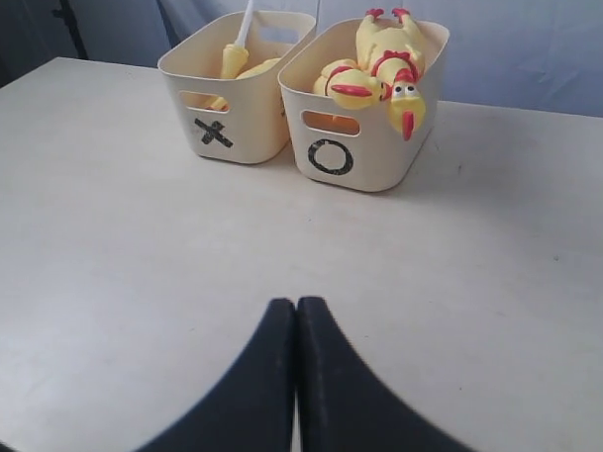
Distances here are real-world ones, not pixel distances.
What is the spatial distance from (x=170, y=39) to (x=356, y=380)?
139.4 cm

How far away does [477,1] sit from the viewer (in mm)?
807

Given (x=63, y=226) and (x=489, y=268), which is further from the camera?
(x=63, y=226)

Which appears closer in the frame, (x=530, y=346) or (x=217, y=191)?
(x=530, y=346)

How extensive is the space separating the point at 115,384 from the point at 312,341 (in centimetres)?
44.8

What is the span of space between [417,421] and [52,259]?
25.39 inches

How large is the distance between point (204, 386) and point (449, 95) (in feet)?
2.414

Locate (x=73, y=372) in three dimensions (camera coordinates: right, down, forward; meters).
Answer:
(-0.227, 0.146, 0.497)

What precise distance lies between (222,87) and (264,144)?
11.1 cm

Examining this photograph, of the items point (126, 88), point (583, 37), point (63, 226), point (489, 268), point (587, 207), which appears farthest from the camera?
point (126, 88)

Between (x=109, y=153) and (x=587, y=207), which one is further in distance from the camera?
(x=109, y=153)

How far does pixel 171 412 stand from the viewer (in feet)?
1.489

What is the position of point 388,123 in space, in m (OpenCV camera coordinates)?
(0.101, -0.120, 0.563)

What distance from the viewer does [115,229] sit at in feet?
2.141

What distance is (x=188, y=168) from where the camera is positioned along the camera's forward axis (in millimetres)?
743

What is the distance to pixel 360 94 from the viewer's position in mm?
437

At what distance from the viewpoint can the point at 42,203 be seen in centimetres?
71.6

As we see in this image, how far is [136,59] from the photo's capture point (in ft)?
4.661

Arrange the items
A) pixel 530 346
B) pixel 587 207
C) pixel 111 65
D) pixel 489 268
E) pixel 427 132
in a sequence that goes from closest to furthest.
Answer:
pixel 530 346
pixel 489 268
pixel 587 207
pixel 427 132
pixel 111 65

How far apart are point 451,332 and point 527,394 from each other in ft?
0.268

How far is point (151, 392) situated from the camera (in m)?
0.472

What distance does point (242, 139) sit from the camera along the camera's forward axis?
0.693m

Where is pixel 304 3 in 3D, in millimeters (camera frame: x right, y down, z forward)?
(6, -450, 969)
